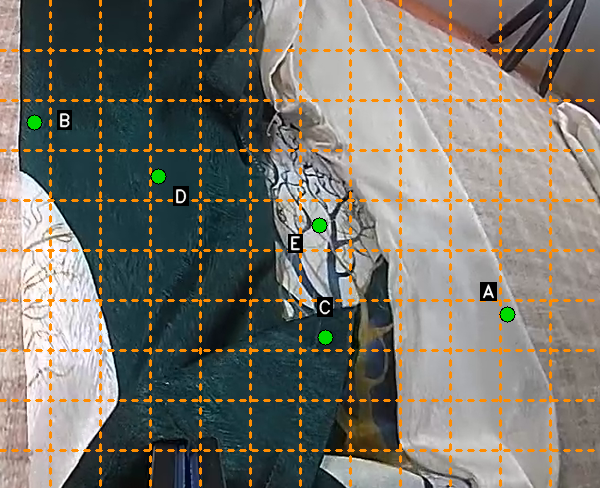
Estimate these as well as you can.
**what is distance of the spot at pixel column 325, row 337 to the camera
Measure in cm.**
approx. 21.9 centimeters

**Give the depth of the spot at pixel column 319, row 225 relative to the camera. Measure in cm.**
approx. 28.4 centimeters

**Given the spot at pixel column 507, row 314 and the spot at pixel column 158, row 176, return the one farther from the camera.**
the spot at pixel column 507, row 314

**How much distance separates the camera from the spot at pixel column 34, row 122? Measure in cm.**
approx. 23.8 centimeters

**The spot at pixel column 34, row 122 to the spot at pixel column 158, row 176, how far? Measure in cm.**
approx. 6.4 centimeters

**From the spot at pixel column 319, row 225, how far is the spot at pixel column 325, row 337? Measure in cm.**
approx. 7.9 centimeters

